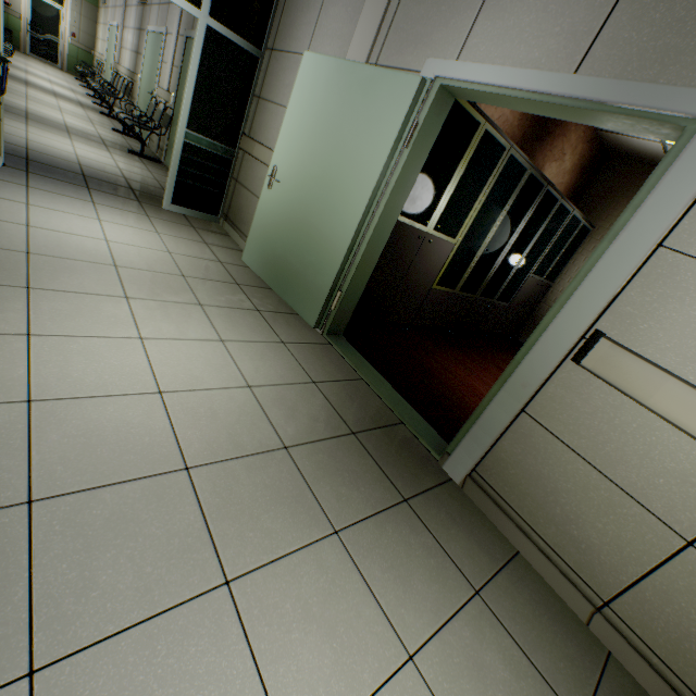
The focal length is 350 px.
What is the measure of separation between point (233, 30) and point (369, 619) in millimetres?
5294

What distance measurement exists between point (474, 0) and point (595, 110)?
3.90 feet

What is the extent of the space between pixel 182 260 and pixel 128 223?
0.80m

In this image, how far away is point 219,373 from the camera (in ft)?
6.98

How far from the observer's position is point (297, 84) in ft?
10.4

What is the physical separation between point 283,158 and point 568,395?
3142mm

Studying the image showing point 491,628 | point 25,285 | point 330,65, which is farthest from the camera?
point 330,65

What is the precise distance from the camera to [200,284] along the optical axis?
9.99ft

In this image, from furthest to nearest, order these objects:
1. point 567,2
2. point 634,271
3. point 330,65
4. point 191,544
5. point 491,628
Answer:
point 330,65, point 567,2, point 634,271, point 491,628, point 191,544

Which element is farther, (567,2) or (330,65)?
(330,65)

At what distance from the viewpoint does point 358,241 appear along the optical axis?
285 centimetres

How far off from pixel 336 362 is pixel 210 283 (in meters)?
1.38

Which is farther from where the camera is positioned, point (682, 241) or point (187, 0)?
point (187, 0)

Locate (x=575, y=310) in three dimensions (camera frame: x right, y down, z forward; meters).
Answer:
(1.14, -0.19, 1.74)

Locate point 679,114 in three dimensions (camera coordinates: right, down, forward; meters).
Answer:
(1.41, -0.99, 1.48)

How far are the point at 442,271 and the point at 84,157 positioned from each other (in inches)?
203

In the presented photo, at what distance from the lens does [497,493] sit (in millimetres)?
2029

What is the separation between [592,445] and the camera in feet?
5.57

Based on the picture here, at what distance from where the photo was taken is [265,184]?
357 centimetres

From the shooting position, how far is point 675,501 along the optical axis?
148 cm

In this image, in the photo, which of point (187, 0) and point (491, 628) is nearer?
point (491, 628)

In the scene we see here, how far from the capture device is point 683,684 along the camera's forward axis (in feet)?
4.77

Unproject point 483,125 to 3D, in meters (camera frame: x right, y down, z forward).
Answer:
(1.21, -1.98, 3.10)
